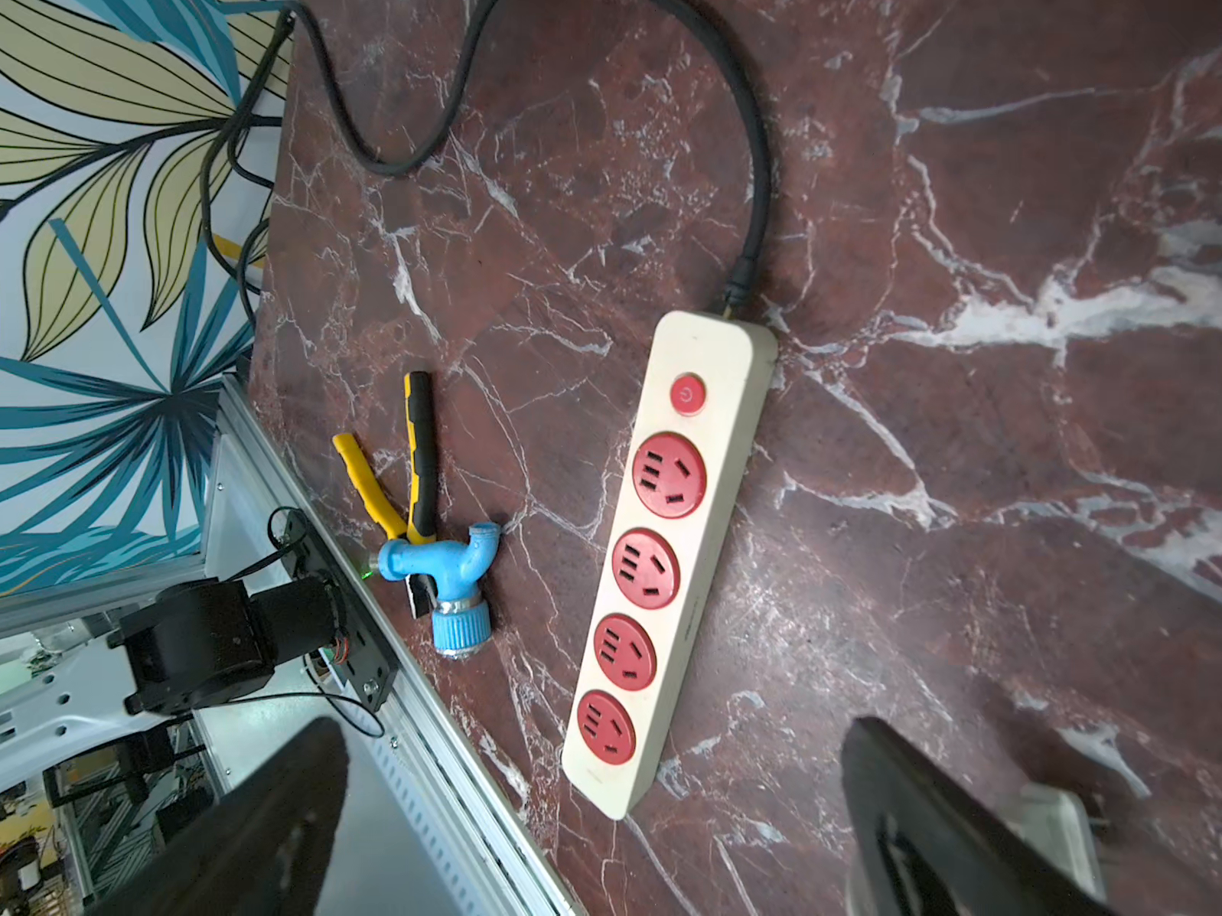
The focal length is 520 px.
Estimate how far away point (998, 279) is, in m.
0.177
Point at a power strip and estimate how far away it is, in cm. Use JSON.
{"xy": [709, 369], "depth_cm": 21.5}
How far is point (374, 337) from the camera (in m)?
0.414
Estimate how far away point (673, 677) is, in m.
0.260
